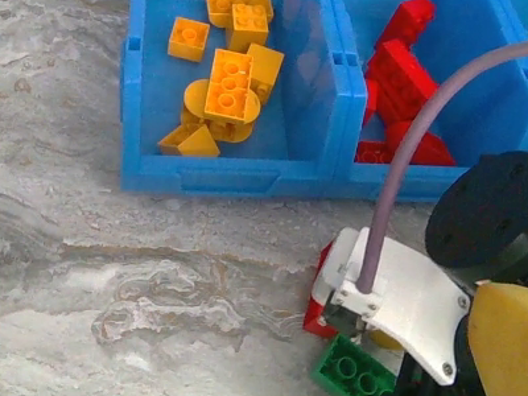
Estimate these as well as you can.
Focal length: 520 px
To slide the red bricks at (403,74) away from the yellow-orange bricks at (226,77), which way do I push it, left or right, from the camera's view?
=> right
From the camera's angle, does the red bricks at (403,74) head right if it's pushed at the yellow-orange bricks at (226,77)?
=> no
